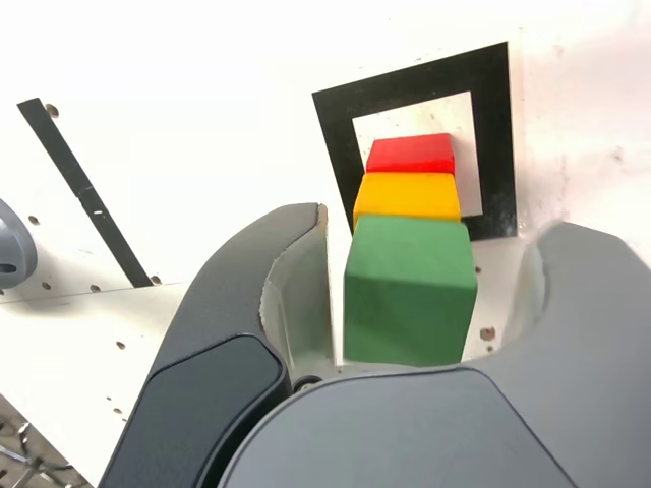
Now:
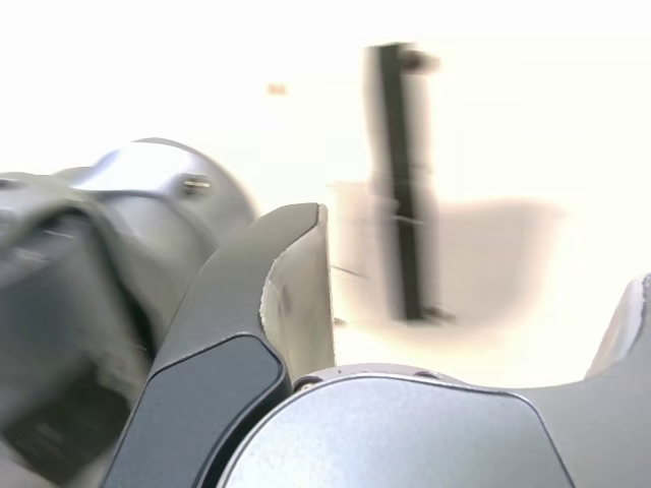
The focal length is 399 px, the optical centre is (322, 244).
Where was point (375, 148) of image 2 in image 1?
[51, 166]
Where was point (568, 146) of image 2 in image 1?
[151, 153]
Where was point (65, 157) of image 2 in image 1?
out of view
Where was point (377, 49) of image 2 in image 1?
[19, 105]
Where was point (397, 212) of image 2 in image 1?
[85, 207]
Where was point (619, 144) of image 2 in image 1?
[178, 149]
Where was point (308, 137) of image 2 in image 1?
[13, 163]
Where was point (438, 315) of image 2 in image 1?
[149, 278]
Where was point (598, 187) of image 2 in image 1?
[184, 178]
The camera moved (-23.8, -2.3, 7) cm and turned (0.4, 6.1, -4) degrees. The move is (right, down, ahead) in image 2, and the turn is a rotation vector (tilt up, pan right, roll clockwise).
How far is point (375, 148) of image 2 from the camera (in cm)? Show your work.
Same point in image 1: (51, 166)
Lens distortion: small
Without the rotation = (51, 166) rotated by (-0.4, -6.1, 4) degrees = (-9, 141)
Parallax in x = -9 - 375 = -384 px
Pixels from centre = -9 - 322 = -331 px
Depth = (focal length * move right - pixels from centre * move ahead) / parallax = (399 * (-23.8) - (-331) * 7) / (-384) = (-9496.2 - (-2317)) / (-384) = -7179.2 / (-384) = 18.7 cm
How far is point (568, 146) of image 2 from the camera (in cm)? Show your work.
Same point in image 1: (151, 153)
Lens distortion: small
Without the rotation = (151, 153) rotated by (-0.4, -6.1, 4) degrees = (106, 137)
Parallax in x = 106 - 568 = -462 px
Pixels from centre = 106 - 322 = -216 px
Depth = (focal length * move right - pixels from centre * move ahead) / parallax = (399 * (-23.8) - (-216) * 7) / (-462) = (-9496.2 - (-1512)) / (-462) = -7984.2 / (-462) = 17.3 cm
